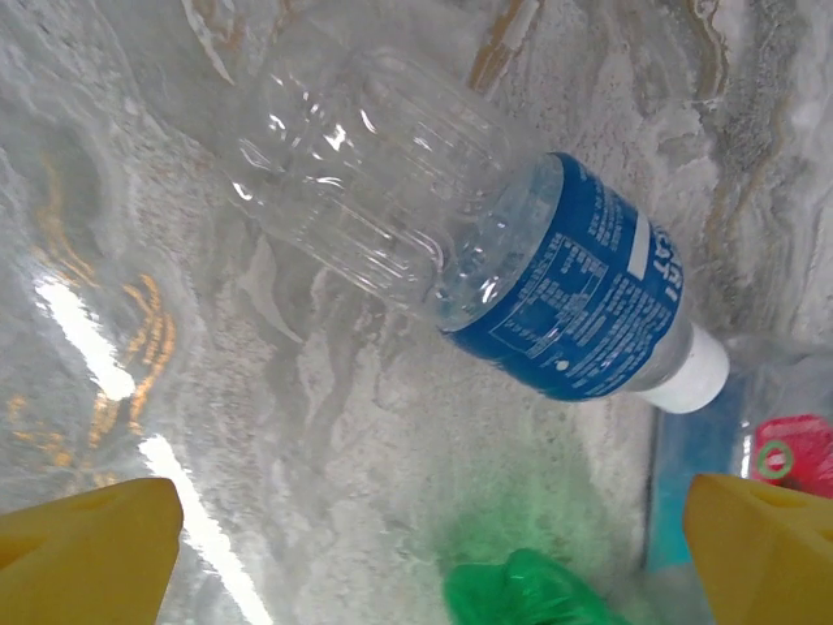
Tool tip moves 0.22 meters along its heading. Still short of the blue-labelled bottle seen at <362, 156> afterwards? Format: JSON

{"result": false}

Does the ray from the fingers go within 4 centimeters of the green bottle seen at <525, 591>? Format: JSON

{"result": false}

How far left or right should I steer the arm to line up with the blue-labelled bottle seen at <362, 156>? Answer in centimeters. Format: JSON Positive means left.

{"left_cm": 2.3}

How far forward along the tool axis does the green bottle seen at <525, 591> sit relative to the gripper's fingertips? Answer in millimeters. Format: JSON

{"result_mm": 39}

